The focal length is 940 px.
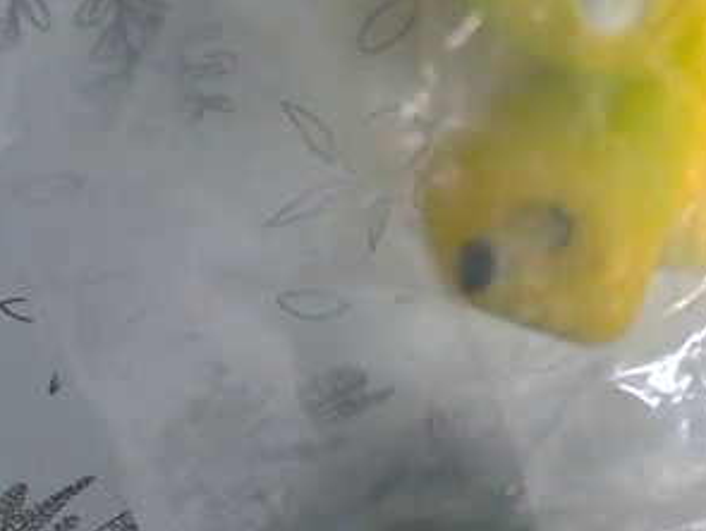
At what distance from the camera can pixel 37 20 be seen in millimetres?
94

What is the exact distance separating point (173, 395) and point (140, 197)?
0.029 meters

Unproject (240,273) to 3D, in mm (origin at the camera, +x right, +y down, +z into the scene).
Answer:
(-13, 1, 114)

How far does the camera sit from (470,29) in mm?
99

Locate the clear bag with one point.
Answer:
(278, 364)

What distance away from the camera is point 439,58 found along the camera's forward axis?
3.98 inches

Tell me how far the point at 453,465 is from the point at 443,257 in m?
0.039

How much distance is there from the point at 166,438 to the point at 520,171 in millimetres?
59

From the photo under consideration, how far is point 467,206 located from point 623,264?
20 mm

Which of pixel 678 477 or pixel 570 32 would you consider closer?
pixel 570 32

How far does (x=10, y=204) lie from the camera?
0.339 ft

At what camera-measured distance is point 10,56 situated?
9.5 cm

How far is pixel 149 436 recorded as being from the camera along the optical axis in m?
0.125

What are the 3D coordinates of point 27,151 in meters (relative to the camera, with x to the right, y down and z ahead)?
(-0.032, -0.011, 0.101)

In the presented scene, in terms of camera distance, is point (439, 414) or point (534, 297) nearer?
point (534, 297)

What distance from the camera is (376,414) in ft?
0.426

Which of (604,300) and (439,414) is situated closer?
(604,300)

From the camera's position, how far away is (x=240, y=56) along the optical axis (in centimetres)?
10.0
